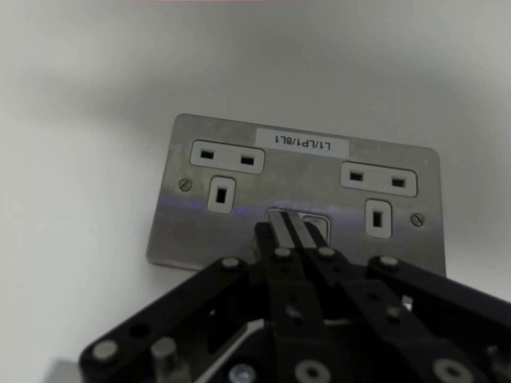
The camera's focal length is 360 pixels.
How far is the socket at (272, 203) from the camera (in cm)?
18.4
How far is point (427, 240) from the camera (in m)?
0.182
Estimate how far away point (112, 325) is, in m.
0.170
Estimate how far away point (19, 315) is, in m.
0.171
